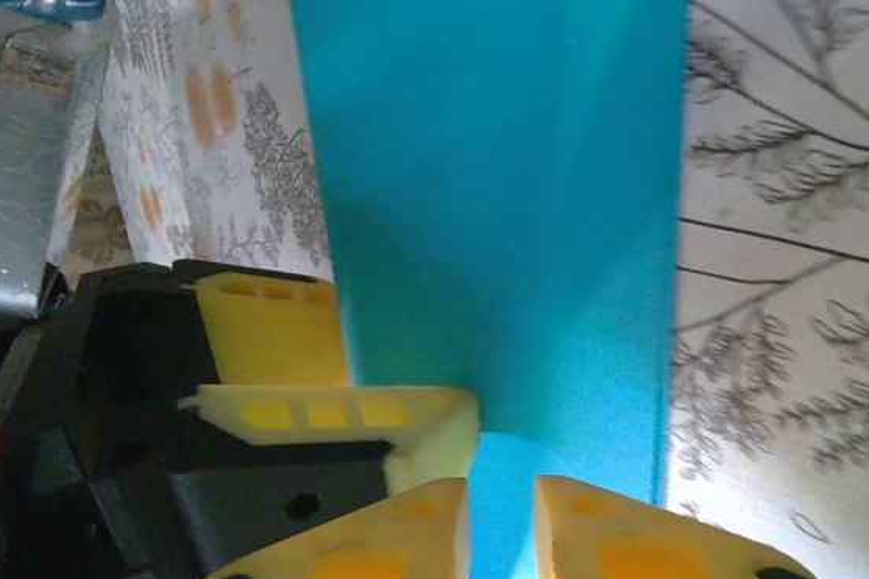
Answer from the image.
The z-distance from the camera to the teal paper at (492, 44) is eleven centimetres.
The gripper is lined up with the teal paper once it moves zero centimetres to the left and six centimetres up.
